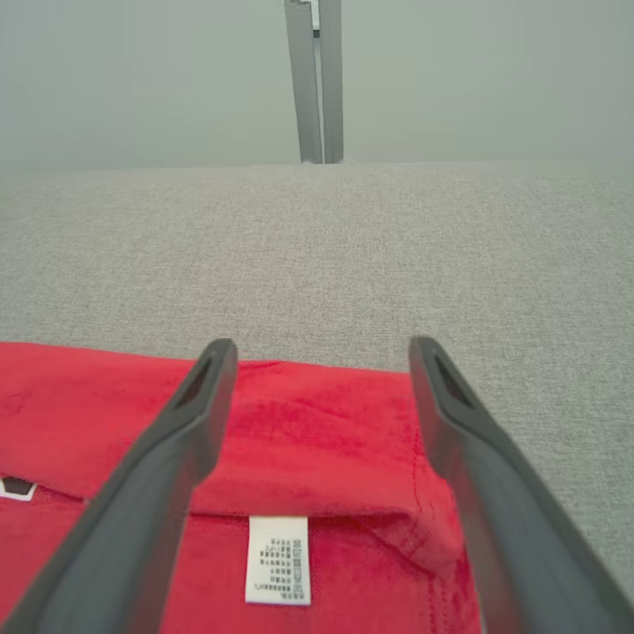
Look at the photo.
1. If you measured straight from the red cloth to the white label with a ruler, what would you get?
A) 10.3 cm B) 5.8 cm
B
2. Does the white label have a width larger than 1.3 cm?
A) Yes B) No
A
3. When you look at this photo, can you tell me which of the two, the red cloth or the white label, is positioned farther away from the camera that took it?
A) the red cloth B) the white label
A
